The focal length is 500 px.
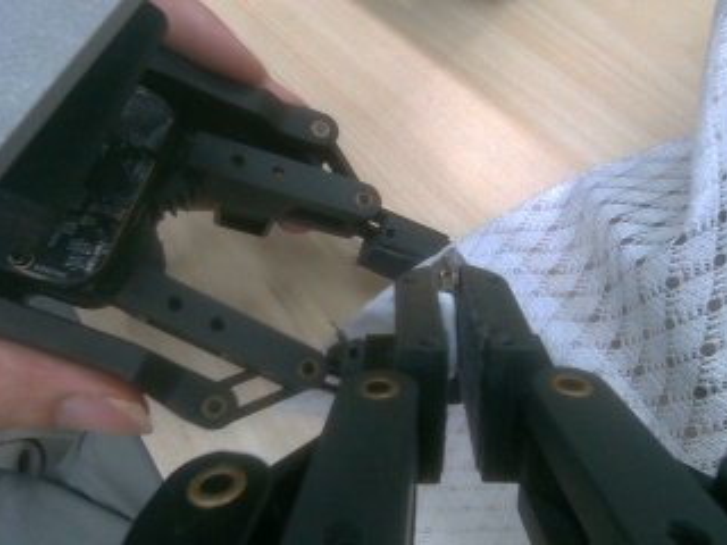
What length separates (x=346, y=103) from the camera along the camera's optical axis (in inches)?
8.07

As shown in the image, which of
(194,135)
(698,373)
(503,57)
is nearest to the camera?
(194,135)

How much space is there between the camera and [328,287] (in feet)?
0.608

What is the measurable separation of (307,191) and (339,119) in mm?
94

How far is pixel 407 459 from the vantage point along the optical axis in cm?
6.8

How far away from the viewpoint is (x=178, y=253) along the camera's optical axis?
0.217 meters

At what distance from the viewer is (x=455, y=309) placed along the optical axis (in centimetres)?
11.7

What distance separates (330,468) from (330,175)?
0.084 m

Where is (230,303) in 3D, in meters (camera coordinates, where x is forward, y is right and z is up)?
(0.200, -0.052, -0.012)

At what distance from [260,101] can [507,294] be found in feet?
0.229

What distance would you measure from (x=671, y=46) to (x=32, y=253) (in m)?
0.191

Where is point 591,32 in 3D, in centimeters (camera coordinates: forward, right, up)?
(17.3, 8.3, 8.7)

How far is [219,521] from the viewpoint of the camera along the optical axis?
0.063m

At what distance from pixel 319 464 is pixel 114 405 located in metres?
0.041

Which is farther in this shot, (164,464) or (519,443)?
(164,464)

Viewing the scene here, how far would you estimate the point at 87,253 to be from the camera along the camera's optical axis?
8.5 centimetres

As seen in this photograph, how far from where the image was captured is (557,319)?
0.143 m

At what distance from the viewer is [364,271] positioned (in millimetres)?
182

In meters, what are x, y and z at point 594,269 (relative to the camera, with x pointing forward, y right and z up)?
(0.141, 0.068, 0.001)

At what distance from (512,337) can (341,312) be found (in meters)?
0.096

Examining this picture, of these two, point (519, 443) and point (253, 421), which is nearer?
point (519, 443)

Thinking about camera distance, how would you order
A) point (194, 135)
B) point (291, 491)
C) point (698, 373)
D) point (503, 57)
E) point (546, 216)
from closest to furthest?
point (291, 491), point (194, 135), point (698, 373), point (546, 216), point (503, 57)

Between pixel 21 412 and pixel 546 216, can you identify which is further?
pixel 546 216
